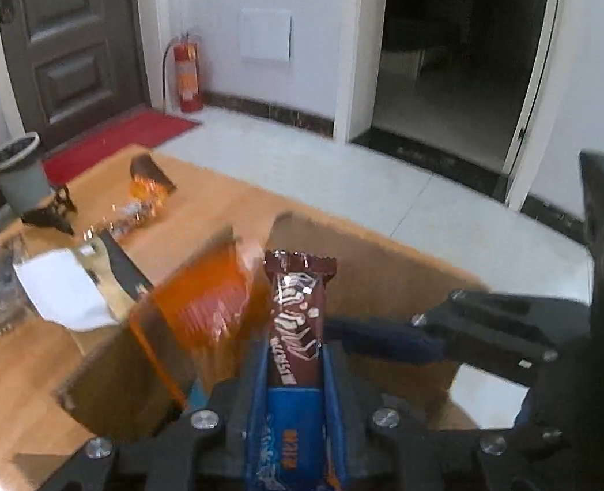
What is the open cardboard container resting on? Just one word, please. Table
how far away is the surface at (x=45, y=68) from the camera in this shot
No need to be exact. About 1361 millimeters.
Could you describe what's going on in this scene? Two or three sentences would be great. A black gripper is holding a brown and blue wrapped snack bar over an open cardboard box on a wooden table. Other packages and a sheet of white paper are lying around on the table. Behind it are a pale tiled floor, a dark door with a red mat, and an open doorway into a dim room.
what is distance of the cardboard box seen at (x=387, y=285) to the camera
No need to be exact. Maybe 219 millimeters.
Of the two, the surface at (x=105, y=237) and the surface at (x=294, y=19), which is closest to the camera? That's the surface at (x=105, y=237).
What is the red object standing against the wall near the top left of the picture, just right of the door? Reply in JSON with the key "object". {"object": "fire extinguisher"}
